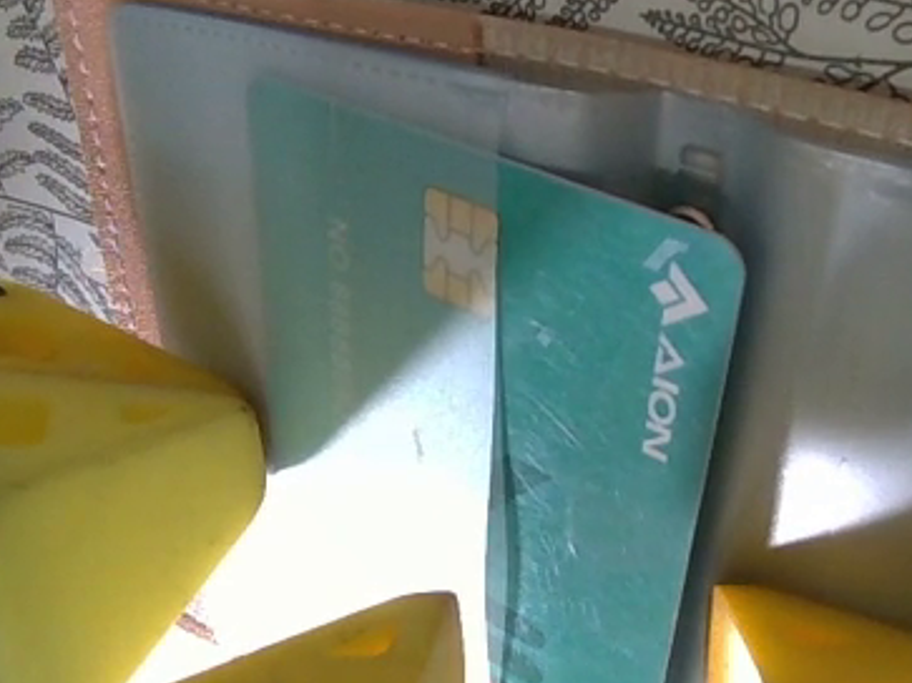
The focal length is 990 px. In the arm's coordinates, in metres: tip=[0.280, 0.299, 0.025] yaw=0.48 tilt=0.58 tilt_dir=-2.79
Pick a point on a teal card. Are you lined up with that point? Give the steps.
Teal card: at (606, 438)
Spot straight below the gripper: (619, 600)
Error right in the image ≈ 0.000 m
Error up in the image ≈ 0.019 m
Image right, in the arm's axes = (cos(yaw), sin(yaw)) = (cos(0.48), sin(0.48)) = (0.887, 0.462)
Image up, in the arm's axes = (-sin(yaw), cos(yaw)) = (-0.462, 0.887)
Move = error right × image right + error up × image up = 0.000 × (0.887, 0.462) + 0.019 × (-0.462, 0.887) = (-0.009, 0.017) m
Target = tip + move = (0.280, 0.299) + (-0.009, 0.017) = (0.271, 0.316) m
Distance to move = √((-0.009)² + 0.017²) = 0.019 m
Lined up (within 0.02 m)? 0.019 < 0.02, so yes
